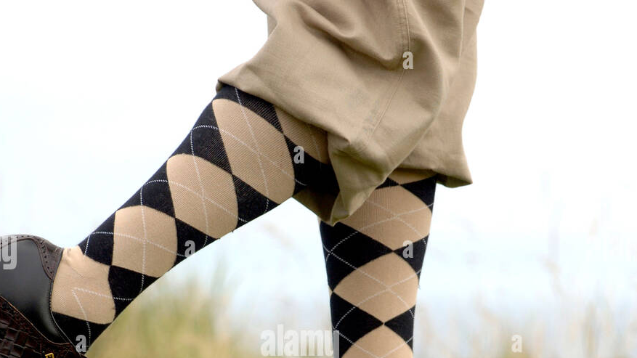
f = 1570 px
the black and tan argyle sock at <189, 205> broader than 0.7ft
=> Nope
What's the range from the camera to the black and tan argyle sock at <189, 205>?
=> Looks like 5ft.
